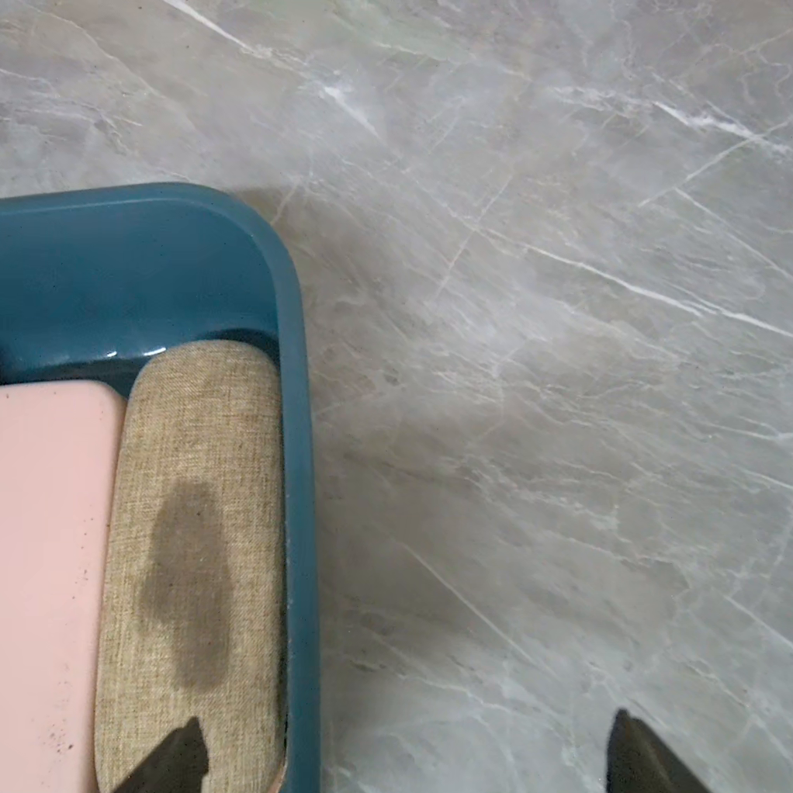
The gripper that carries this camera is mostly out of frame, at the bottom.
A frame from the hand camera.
For a straight-on approach to the dark teal storage box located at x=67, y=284, shift the end effector 13.1 centimeters to the left and 5.3 centimeters up.
In the pointing direction, the distance still to close between the jaws and the dark teal storage box is 15.0 centimeters.
